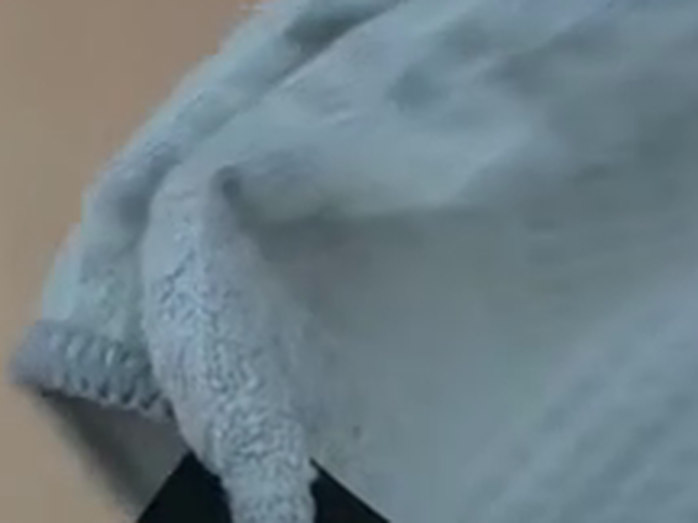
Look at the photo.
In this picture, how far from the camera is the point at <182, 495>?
9.5 centimeters

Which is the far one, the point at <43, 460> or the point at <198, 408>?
the point at <43, 460>

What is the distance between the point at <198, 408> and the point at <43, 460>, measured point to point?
10.6 centimeters

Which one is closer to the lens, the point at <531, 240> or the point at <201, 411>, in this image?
the point at <201, 411>

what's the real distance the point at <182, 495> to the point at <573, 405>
9.3 centimeters

